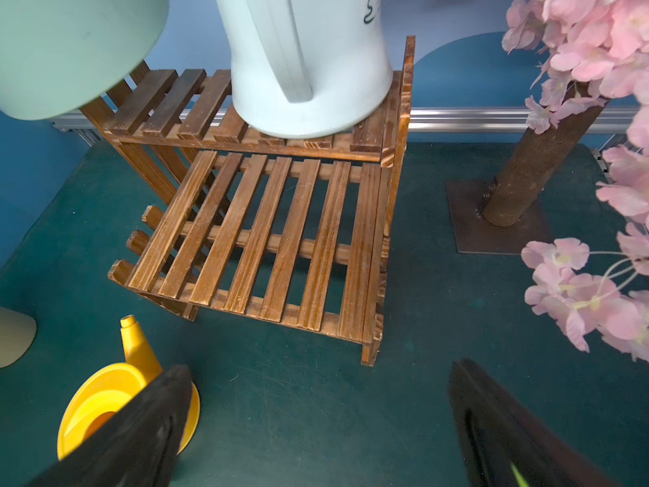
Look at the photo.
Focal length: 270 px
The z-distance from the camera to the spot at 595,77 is 0.217 meters.
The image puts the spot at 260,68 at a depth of 0.188 meters.
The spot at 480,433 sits 0.087 meters from the camera.
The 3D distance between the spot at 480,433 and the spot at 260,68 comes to 0.218 meters.
